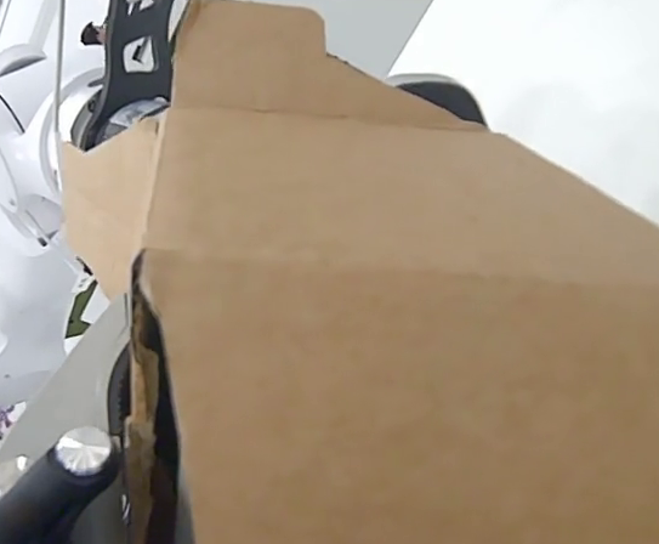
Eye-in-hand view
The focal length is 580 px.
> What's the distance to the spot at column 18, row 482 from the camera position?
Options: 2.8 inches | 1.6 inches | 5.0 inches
2.8 inches
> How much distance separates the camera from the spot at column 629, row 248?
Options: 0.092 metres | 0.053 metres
0.092 metres
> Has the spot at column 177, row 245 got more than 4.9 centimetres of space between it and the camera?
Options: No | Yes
Yes
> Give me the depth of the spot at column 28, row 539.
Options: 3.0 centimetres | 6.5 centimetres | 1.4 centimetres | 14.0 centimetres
6.5 centimetres
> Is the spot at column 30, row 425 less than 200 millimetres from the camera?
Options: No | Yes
Yes
